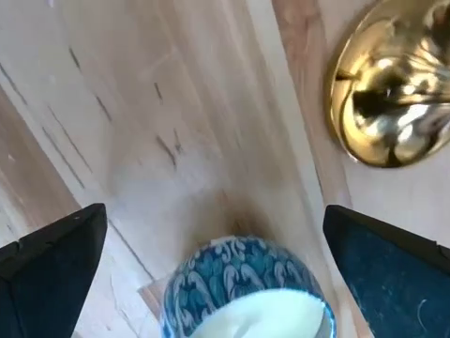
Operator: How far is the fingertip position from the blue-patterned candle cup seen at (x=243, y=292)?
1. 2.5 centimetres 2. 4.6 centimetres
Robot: 1
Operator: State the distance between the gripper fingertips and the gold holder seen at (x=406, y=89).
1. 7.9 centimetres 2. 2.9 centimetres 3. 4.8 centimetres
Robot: 1
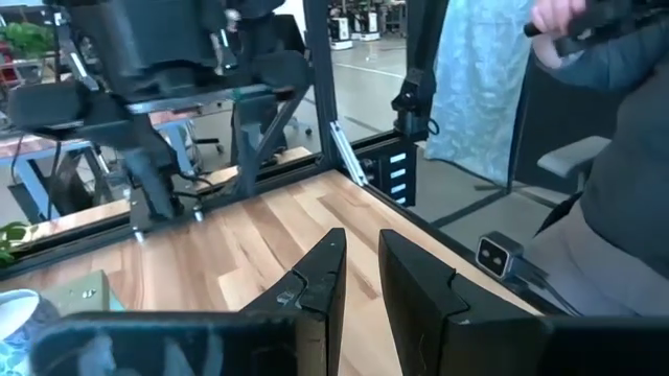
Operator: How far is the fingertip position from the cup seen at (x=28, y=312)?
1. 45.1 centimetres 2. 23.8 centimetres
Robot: 2
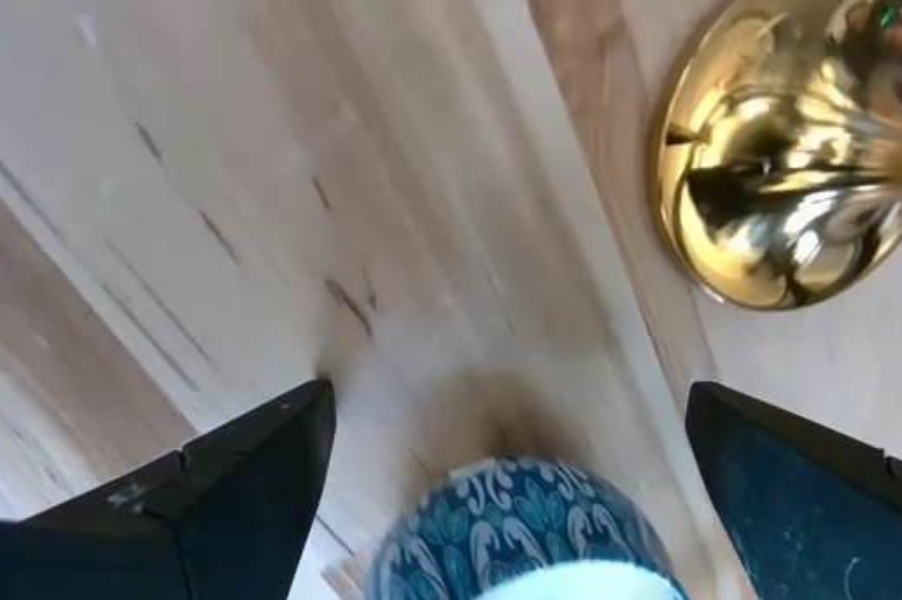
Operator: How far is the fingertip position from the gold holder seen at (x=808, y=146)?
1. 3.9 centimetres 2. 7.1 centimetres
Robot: 2
